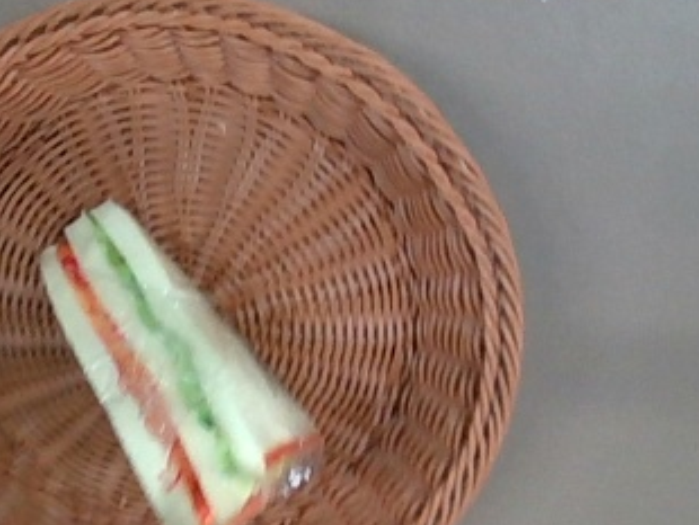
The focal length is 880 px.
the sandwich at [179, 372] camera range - 33 centimeters
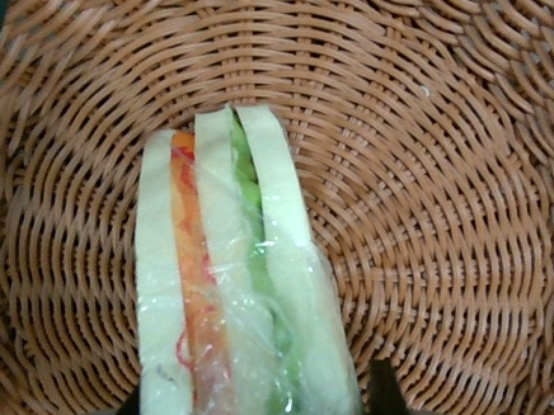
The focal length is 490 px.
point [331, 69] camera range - 18 centimeters
